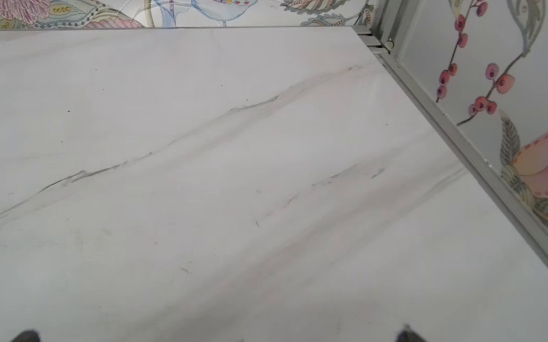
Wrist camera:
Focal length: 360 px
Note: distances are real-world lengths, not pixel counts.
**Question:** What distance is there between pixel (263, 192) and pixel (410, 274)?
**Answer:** 3.9 inches

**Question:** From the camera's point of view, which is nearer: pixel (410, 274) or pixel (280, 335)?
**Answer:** Pixel (280, 335)

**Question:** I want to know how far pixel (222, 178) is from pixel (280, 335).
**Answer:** 4.1 inches

